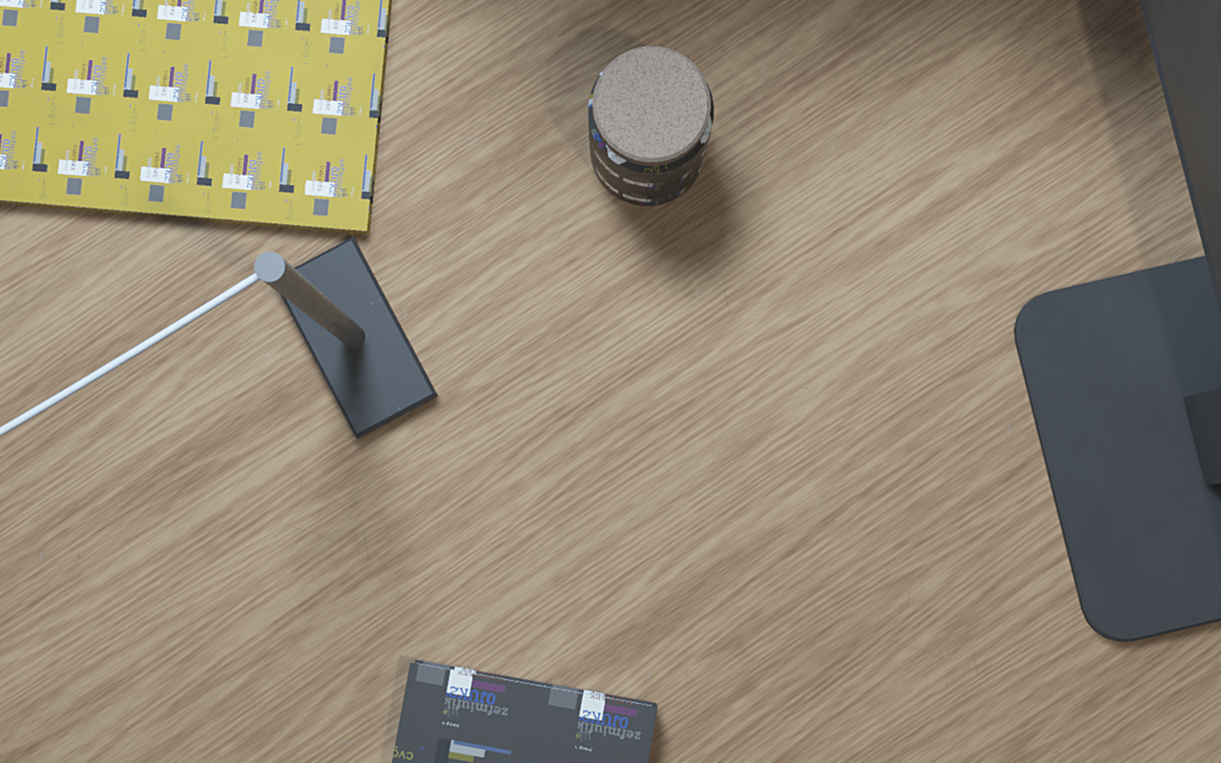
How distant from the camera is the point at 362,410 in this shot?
1239 millimetres

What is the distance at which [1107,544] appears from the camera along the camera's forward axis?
4.060ft

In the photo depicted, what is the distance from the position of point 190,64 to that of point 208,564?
0.309 meters

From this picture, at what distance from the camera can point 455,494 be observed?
125.0cm

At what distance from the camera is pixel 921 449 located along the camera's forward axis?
1.252 metres

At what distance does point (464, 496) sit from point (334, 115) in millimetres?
249

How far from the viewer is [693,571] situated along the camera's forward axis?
49.05 inches

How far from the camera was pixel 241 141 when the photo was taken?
4.108 ft

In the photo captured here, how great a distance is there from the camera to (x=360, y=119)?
4.112 feet

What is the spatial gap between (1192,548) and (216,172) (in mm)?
642

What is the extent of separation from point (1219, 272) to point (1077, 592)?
0.801 feet

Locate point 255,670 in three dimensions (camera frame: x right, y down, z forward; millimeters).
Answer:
(-218, 177, 1241)

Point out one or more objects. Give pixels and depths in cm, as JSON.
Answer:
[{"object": "jar", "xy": [650, 125], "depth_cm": 113.0}]

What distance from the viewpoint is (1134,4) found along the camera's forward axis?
127.5cm

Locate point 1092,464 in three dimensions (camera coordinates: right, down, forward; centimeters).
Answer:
(29.5, 5.1, 124.1)
